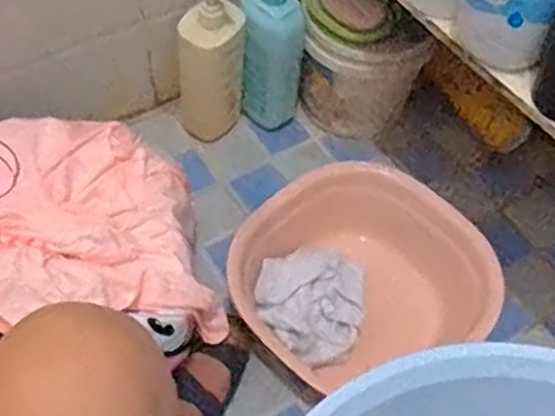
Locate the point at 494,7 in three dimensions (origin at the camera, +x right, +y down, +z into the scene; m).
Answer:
(0.179, -0.166, 0.596)

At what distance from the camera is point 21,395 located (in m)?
0.33

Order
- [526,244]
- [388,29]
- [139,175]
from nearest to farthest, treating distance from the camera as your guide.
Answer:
1. [139,175]
2. [388,29]
3. [526,244]

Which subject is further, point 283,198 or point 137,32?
point 137,32

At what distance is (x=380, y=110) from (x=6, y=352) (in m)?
0.72

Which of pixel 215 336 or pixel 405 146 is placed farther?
pixel 405 146

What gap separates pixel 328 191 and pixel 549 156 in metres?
0.34

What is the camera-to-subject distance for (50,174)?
765 millimetres

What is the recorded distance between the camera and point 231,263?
2.673 ft

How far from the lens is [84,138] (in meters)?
0.80

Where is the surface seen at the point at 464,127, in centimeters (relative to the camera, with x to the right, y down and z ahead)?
(26.2, -11.3, 100.6)

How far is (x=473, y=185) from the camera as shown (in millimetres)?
1008

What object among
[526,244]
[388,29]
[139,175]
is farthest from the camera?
[526,244]

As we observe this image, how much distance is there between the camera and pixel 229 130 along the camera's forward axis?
1.02 m

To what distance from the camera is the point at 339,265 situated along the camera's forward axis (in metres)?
0.82

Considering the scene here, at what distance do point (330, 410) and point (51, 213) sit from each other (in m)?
0.40

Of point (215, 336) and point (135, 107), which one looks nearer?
point (215, 336)

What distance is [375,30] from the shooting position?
88.1 cm

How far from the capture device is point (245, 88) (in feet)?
3.26

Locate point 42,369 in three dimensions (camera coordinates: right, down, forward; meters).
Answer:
(-0.112, 0.077, 0.337)

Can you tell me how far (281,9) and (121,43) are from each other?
21.3 cm

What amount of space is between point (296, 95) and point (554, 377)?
58.2 cm

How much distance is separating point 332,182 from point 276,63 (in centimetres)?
20.5
